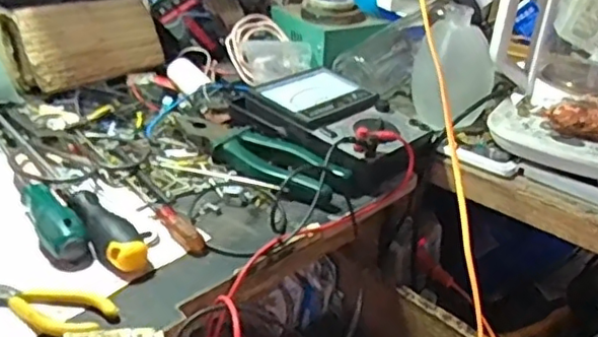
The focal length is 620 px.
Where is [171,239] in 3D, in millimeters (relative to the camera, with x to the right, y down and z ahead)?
(-97, 55, 520)

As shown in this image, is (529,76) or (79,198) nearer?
(79,198)

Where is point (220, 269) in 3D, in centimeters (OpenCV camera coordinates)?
(-5.6, 7.6, 48.9)

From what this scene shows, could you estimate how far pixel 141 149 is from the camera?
0.627 m

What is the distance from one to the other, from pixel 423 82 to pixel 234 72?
224mm

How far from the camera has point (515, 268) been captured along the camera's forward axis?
0.902 m

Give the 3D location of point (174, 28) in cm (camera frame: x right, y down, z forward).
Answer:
(-13.5, -15.7, 73.6)

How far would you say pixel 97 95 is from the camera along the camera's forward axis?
68.5 centimetres

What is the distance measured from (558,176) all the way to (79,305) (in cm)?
41.4

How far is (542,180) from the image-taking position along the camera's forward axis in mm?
566

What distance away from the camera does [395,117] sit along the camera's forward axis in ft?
2.066

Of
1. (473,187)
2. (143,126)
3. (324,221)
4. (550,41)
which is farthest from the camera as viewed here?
(550,41)

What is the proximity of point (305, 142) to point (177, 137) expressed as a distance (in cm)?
14.1

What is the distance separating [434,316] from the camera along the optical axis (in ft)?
1.825

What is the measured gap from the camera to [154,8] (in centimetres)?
72.0

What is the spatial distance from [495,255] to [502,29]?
0.412 m

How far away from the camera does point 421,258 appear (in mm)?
670

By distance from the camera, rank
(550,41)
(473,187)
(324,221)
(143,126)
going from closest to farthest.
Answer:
1. (324,221)
2. (473,187)
3. (143,126)
4. (550,41)

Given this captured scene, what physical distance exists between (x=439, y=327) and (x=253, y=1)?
0.522m

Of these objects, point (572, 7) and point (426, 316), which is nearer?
point (426, 316)

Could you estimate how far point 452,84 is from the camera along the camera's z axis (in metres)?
0.647

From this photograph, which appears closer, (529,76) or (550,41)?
(529,76)

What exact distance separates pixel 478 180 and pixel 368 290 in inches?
6.03
